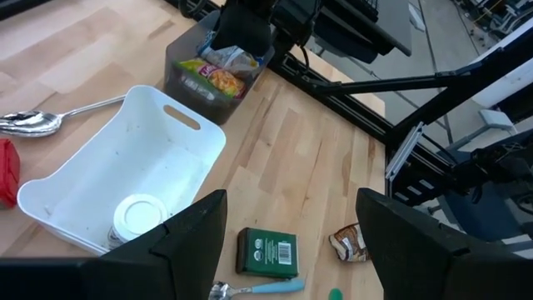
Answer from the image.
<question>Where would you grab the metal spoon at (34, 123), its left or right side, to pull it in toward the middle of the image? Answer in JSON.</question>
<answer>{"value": "right"}</answer>
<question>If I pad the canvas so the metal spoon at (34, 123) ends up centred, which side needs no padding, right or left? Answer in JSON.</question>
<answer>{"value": "right"}</answer>
